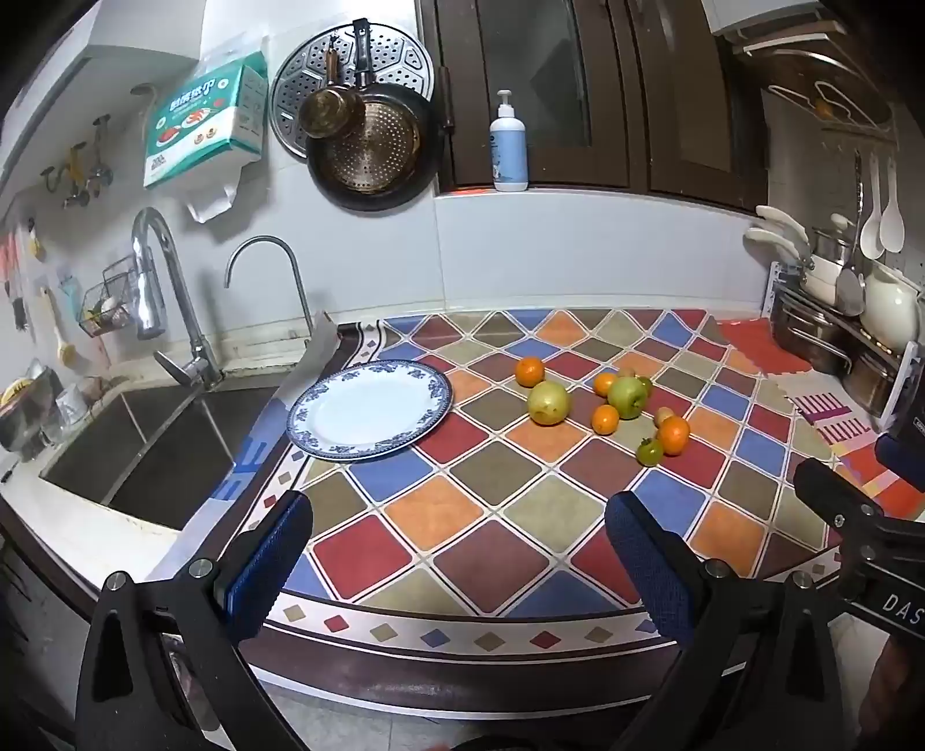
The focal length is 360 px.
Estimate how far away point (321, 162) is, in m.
0.45
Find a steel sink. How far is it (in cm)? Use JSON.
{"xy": [156, 445], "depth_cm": 45.1}
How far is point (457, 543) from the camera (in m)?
0.28
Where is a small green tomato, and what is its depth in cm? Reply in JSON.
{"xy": [649, 452], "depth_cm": 31.4}
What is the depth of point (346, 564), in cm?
26.1
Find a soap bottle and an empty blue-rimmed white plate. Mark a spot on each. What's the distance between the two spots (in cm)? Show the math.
Soap bottle: at (509, 145), depth ~ 47.0 cm
Empty blue-rimmed white plate: at (370, 411), depth ~ 44.7 cm
Gap across the image ~ 46.7 cm
Depth gap = 47.0 - 44.7 = 2.3 cm
Total distance = sqrt(gap across the image**2 + depth gap**2) = sqrt(46.7**2 + 2.3**2) = 46.8 cm
